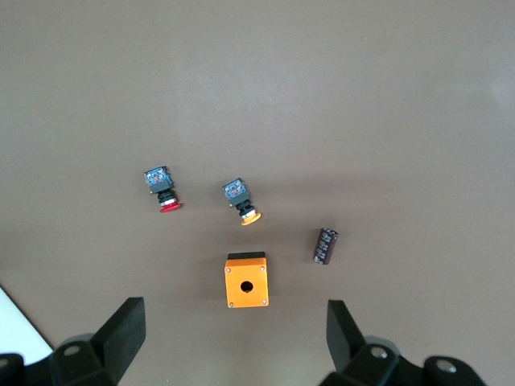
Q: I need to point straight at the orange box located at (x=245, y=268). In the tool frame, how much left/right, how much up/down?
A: left by 0.9 cm; down by 11.1 cm
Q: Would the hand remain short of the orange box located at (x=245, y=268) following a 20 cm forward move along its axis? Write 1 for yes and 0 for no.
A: 1
